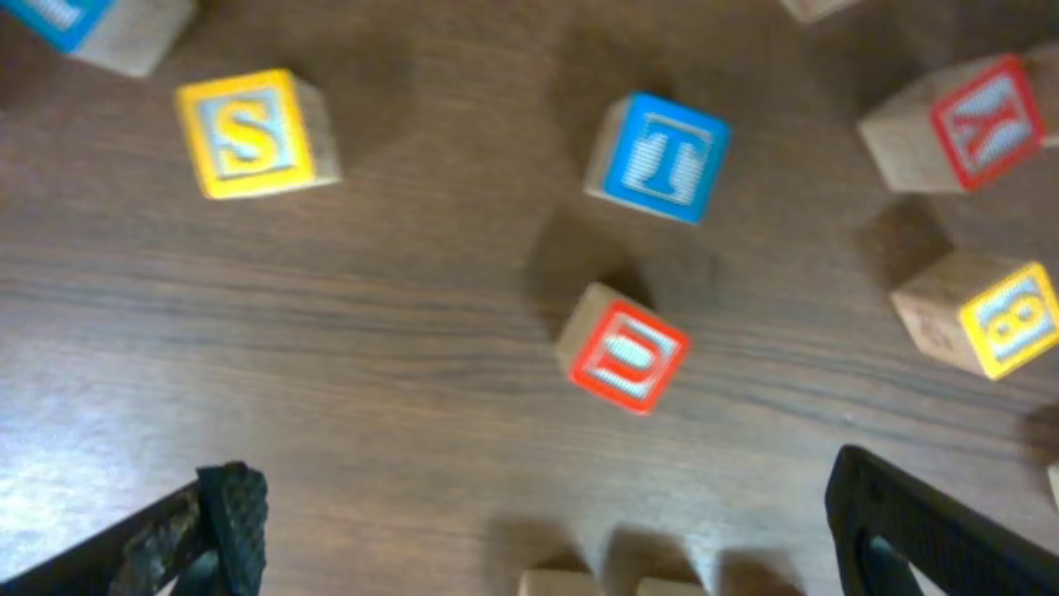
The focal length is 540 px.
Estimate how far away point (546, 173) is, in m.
0.186
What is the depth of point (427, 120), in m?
0.180
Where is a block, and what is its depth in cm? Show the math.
Pixel: (659, 151)
Edges: (640, 209), (675, 104)
Size in the image = sqrt((675 - 640)**2 + (209 - 104)**2) = 111 px
Physical size ~ 3.1 cm
Distance = focal length * physical size / size in the image = 540 * 3.1 / 111 = 15.1 cm
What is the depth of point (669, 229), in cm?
19.3
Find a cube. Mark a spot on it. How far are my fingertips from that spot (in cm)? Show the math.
Where the fingertips would meet: at (524, 489), depth ~ 9.5 cm
Cube: at (977, 305), depth ~ 17.5 cm
Ahead = object depth - fingertip depth = 17.5 - 9.5 = 8.0 cm
Right of the fingertips ~ 14.8 cm
Down from the fingertips ~ -3.2 cm
Straight-line distance = sqrt(ahead**2 + right**2 + down**2) = sqrt(8.0**2 + 14.8**2 + (-3.2)**2) = 17.1 cm
